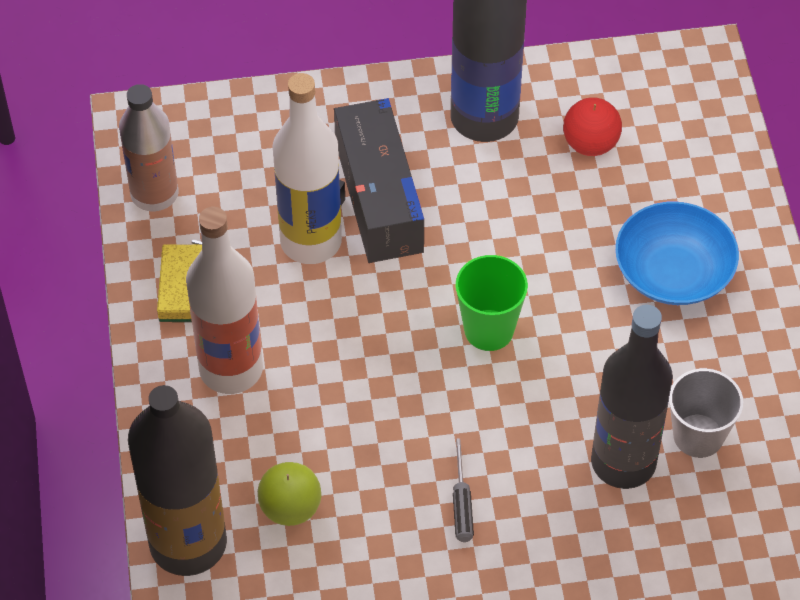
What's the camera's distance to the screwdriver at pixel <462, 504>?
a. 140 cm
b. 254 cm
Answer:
b
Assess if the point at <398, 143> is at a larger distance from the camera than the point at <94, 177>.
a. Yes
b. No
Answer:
b
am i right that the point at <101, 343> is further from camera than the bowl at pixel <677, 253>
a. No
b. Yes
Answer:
b
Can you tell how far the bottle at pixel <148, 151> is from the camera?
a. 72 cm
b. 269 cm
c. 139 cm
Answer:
b
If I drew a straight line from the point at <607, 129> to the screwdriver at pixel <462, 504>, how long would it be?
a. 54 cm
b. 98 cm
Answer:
a
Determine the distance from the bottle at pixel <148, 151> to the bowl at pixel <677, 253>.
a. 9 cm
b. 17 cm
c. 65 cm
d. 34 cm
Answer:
c
